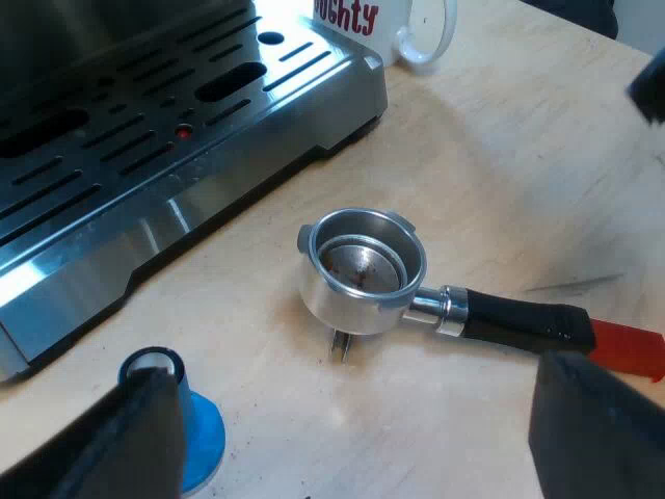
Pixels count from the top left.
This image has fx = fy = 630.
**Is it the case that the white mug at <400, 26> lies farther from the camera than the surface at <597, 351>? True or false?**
True

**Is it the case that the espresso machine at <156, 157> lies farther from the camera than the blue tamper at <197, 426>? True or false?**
True

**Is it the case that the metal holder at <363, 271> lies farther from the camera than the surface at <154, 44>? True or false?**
False

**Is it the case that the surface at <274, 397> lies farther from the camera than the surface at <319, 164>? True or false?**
False

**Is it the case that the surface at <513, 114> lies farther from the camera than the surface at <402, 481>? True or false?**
True

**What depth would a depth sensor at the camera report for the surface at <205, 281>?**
Looks like 36.6 centimetres.

